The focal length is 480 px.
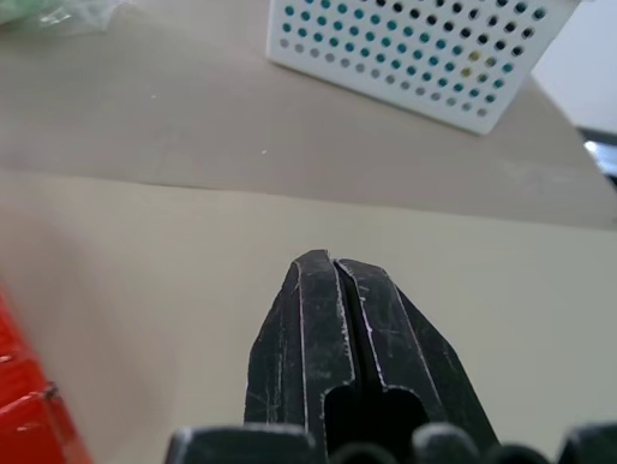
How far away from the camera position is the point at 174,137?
27.2cm

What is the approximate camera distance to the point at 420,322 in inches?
2.85

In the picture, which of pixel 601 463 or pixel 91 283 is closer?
pixel 601 463

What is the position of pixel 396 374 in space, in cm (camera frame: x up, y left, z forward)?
(-1.9, -1.2, 6.3)

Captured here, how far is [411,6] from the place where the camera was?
12.52 inches

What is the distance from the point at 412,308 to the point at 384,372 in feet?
0.05

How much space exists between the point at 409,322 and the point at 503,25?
1.004ft

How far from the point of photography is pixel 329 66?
35.1cm

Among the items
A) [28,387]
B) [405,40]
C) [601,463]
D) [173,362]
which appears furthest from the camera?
[405,40]

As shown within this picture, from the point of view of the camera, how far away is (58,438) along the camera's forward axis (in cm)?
12.2

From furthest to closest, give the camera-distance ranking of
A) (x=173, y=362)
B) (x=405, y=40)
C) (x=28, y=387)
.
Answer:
1. (x=405, y=40)
2. (x=173, y=362)
3. (x=28, y=387)

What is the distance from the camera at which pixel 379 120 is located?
34.1 centimetres

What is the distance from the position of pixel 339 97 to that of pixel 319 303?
0.976ft

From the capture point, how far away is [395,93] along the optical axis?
1.148 ft

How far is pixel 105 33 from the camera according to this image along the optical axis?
33.5 cm

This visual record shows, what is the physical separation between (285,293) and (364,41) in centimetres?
29.7

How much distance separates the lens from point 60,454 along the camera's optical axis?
124 mm

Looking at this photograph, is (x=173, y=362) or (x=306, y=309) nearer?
(x=306, y=309)

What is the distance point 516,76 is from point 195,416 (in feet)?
0.98

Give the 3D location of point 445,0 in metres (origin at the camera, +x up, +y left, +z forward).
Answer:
(0.150, -0.089, 0.314)

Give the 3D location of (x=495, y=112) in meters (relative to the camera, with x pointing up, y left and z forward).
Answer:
(0.086, -0.135, 0.347)

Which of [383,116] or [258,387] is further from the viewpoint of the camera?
[383,116]

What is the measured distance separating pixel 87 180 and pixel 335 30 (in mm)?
201
